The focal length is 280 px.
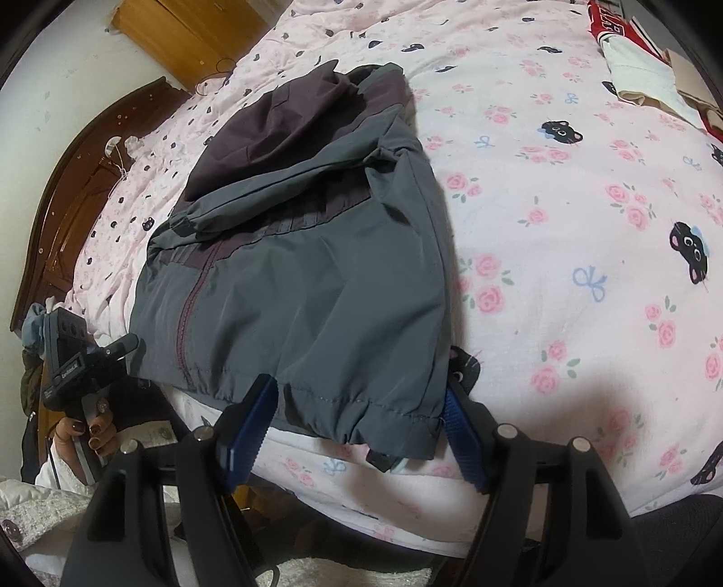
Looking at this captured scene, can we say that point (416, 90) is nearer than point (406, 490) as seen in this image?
No

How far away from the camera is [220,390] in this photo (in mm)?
160

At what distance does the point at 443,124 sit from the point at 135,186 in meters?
1.218

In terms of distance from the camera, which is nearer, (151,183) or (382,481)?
(382,481)

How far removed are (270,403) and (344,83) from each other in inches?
9.63

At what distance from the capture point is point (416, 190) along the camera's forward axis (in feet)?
0.407

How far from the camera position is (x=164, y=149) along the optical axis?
0.842 m

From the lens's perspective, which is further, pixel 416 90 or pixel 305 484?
pixel 416 90

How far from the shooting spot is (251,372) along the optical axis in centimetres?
14.9

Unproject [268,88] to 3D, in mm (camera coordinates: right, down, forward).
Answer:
(-224, -565, 542)

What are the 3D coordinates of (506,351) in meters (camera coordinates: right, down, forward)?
(0.062, 0.019, 0.101)

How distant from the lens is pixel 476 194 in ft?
0.435

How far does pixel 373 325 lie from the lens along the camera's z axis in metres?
0.112

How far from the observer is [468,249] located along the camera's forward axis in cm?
12.4

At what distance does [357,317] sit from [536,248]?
88mm

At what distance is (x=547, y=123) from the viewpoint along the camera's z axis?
0.417ft

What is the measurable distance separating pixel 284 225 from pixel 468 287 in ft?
0.423
